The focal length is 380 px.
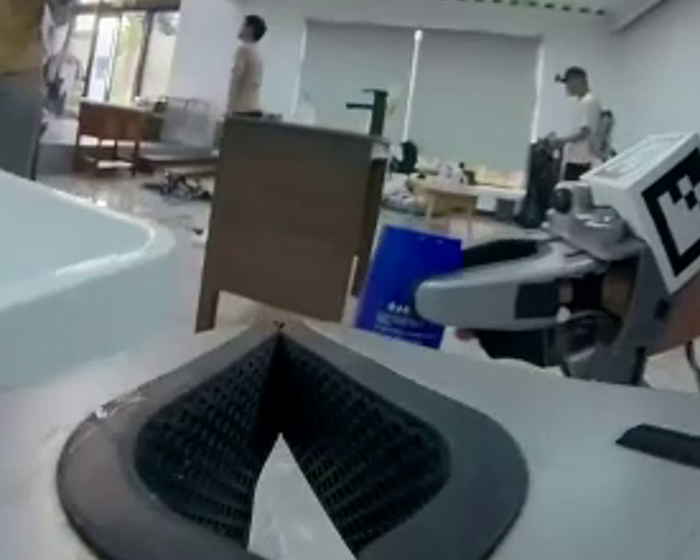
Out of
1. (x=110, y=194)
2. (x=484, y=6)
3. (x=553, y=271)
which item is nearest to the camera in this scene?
(x=553, y=271)

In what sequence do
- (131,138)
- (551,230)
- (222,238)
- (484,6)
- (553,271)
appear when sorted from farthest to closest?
(484,6), (131,138), (222,238), (551,230), (553,271)

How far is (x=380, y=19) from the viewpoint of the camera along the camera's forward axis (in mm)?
4343

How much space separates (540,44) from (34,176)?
589.8 cm

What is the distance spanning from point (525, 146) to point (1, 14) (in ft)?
18.333

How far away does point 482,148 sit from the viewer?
5066mm

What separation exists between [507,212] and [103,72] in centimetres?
634.1

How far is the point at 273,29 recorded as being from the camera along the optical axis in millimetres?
4484

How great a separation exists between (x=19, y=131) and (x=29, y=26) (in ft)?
1.217

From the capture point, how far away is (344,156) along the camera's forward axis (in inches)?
40.51

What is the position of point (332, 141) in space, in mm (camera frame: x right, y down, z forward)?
(-42, -377, 1020)

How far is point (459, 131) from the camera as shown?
5.014 m

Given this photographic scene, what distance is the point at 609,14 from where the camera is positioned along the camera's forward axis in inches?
153.02

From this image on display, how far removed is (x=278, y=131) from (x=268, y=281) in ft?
1.497

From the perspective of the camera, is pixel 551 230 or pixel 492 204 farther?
pixel 492 204

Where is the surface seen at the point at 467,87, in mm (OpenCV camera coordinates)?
(1677, -2457, 4747)

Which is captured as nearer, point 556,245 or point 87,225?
point 556,245

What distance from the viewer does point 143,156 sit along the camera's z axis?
3.696 metres

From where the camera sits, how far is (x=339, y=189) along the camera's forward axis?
1.062m

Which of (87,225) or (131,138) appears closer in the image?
(87,225)

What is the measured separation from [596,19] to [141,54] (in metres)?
6.397

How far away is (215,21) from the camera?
4.196 m

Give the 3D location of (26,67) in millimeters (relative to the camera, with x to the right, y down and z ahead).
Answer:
(-1085, -639, 865)
